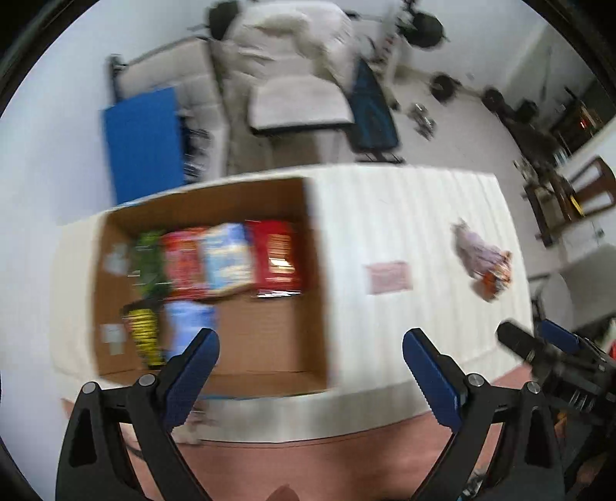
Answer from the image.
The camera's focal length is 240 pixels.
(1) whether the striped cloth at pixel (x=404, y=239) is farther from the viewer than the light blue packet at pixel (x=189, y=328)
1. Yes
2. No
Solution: 1
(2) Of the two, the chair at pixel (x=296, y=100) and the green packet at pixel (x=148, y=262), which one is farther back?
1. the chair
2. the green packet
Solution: 1
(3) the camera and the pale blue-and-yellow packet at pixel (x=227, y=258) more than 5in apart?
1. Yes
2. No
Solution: 1
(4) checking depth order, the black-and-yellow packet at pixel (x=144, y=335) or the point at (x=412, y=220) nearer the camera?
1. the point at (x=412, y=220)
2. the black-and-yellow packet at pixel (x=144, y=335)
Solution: 2
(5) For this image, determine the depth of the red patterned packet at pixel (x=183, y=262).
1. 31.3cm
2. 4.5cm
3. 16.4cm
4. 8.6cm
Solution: 1
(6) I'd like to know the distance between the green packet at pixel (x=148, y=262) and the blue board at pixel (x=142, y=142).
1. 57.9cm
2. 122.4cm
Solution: 1
